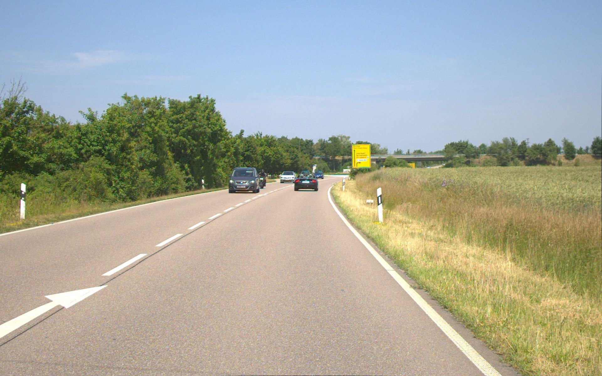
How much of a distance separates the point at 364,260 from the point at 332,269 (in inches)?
67.0

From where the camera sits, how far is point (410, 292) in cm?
1342

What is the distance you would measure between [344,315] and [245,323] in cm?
117

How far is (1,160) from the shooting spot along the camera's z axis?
44375 millimetres

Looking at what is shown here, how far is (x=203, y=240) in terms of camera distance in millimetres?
22458

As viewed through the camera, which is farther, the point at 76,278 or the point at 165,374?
the point at 76,278

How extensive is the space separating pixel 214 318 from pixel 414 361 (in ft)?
9.51

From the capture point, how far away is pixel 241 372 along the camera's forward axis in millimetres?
8081

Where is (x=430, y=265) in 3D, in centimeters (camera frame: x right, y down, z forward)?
(199, 122, 1629)

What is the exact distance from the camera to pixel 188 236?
2350 centimetres

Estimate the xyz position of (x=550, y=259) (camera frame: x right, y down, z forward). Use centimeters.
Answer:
(395, 118, 1687)

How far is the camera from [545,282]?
15.5 meters

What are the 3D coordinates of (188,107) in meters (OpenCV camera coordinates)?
(-8.15, -5.58, 79.02)

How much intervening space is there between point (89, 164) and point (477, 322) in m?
45.6

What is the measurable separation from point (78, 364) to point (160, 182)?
54301 mm

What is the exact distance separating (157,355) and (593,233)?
1054 cm

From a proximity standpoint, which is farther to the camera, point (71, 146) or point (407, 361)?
point (71, 146)

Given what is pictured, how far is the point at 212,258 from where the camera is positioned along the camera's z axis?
18085mm

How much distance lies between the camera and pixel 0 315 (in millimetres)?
10890

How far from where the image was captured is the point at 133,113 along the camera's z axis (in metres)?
55.7

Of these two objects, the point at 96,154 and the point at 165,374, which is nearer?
the point at 165,374

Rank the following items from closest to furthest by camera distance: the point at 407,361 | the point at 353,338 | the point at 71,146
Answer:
the point at 407,361 < the point at 353,338 < the point at 71,146

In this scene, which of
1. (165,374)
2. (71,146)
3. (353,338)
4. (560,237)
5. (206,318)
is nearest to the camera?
(165,374)
